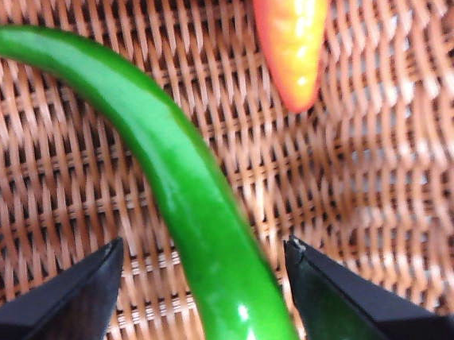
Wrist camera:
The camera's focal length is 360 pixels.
Q1. what in-plane offset gets the end effector aligned with the pepper located at 184,191 in the wrist cam view
A1. left 0.3in / up 1.1in

Q2. up/down in my cam frame to face the wicker basket located at 390,184
A2. up

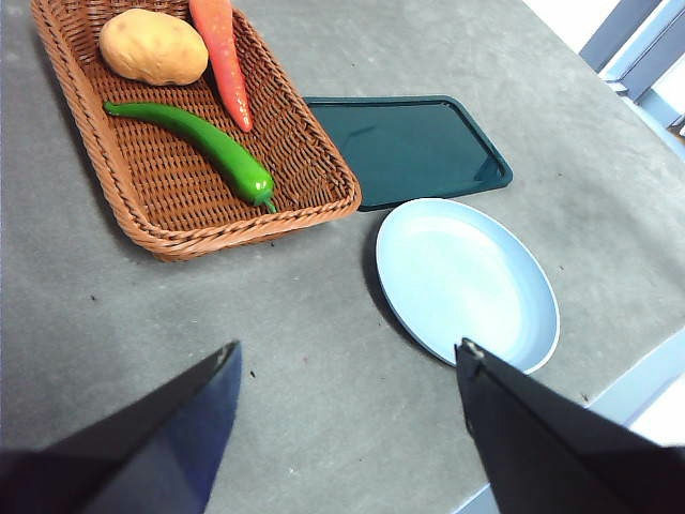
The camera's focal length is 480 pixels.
Q3. what in-plane offset gets the end effector aligned with the pepper located at 204,142 in the wrist cam view
A3. left 4.9in / up 0.7in

Q4. up/down in my cam frame to face the carrot located at 222,55
A4. up

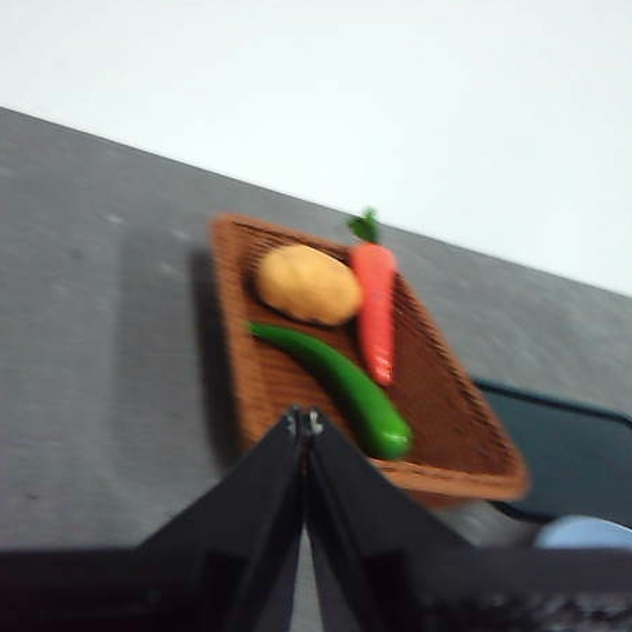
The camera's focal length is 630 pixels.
Q5. up/down in my cam frame to face the plate located at 591,533
A5. down

